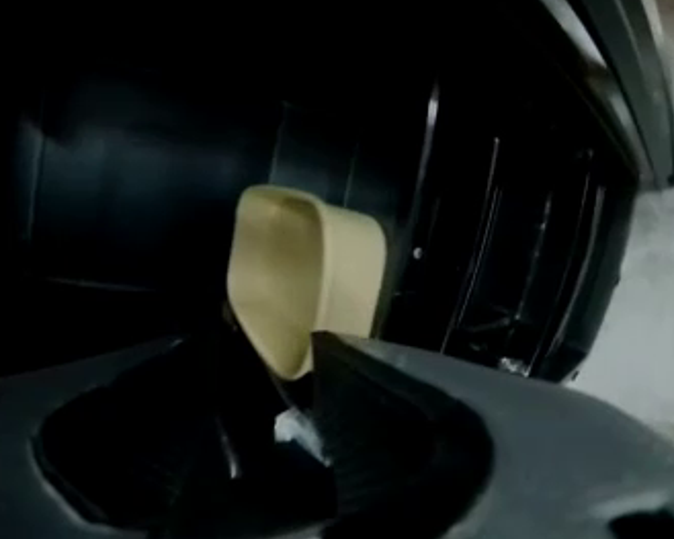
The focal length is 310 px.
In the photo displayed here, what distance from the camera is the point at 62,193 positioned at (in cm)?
26.1

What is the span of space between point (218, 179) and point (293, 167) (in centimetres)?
10.5

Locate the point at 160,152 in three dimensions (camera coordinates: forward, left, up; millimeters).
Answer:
(302, 203, 130)

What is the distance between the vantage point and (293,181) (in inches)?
15.97

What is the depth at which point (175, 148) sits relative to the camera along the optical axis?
1.012ft

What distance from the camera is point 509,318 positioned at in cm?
57.6

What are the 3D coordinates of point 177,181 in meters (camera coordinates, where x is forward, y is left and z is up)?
(0.325, 0.189, 0.100)

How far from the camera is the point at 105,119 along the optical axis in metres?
0.254

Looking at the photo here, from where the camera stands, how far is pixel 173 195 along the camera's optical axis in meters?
0.329

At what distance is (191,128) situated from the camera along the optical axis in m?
0.309

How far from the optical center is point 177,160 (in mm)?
315

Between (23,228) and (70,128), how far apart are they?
0.140 m

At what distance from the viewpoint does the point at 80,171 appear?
26.2 cm

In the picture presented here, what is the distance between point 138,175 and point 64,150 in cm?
9.4

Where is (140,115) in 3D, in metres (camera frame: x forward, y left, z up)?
(0.273, 0.220, 0.168)
